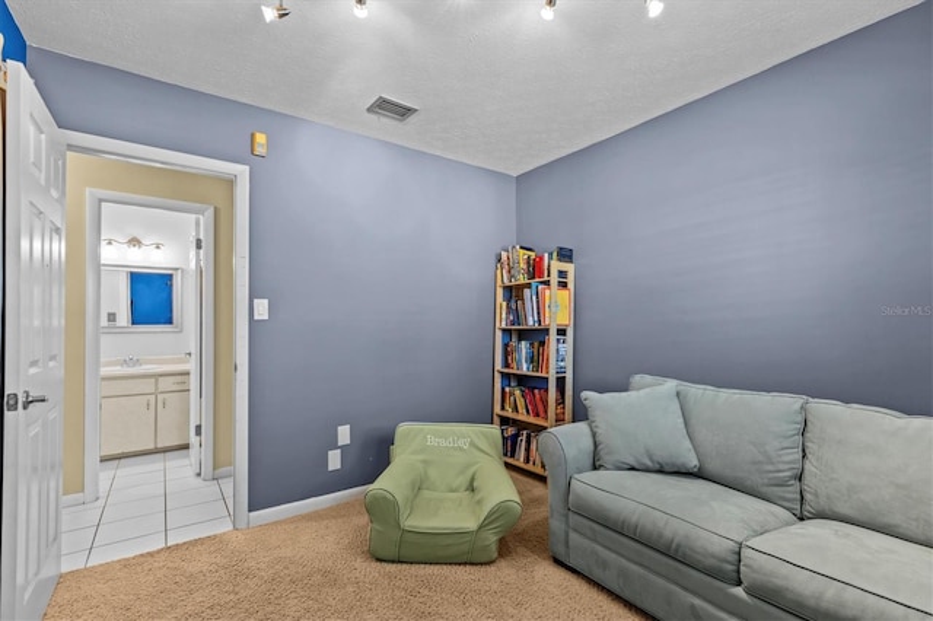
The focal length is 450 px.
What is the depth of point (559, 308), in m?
3.33
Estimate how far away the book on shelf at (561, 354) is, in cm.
333.0
